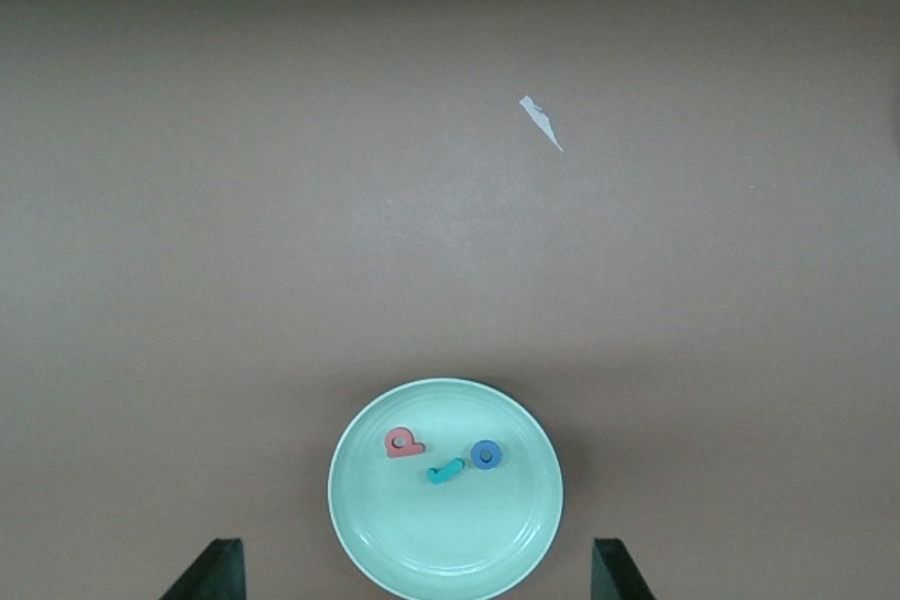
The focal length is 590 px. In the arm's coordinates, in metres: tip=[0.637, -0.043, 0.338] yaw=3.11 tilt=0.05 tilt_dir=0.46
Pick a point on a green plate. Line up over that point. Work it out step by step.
Green plate: pixel (457, 541)
Going straight down, the gripper lands at: (463, 355)
Gap right in the picture ≈ -0.008 m
Gap up in the picture ≈ -0.165 m
Picture right, in the arm's axes = (cos(yaw), sin(yaw)) = (cos(3.11), sin(3.11)) = (-1.000, 0.032)
Picture up, in the arm's axes = (-sin(yaw), cos(yaw)) = (-0.032, -1.000)
Move = gap right × picture right + gap up × picture up = -0.008 × (-1.000, 0.032) + (-0.165) × (-0.032, -1.000) = (0.013, 0.165) m
Target = tip + move = (0.637, -0.043) + (0.013, 0.165) = (0.650, 0.122) m
Distance to move = √(0.013² + 0.165²) = 0.166 m
Lined up to begin with (within 0.02 m)? 0.166 ≥ 0.02, so no
